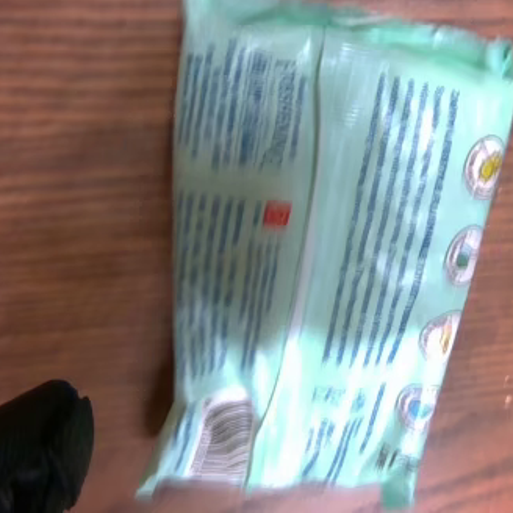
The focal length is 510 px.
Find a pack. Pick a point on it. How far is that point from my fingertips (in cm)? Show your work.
Where the fingertips would meet: pixel (323, 413), depth ≈ 9.5 cm
Pack: pixel (346, 105), depth ≈ 10.1 cm
Ahead = object depth − fingertip depth = 10.1 − 9.5 = 0.6 cm
Right of the fingertips ≈ 0.5 cm
Down from the fingertips ≈ -5.9 cm
Straight-line distance = √(ahead² + right² + down²) = √(0.6² + 0.5² + (-5.9)²) = 6.0 cm
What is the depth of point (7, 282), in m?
0.13
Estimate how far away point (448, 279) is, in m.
0.11
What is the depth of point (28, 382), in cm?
13.5
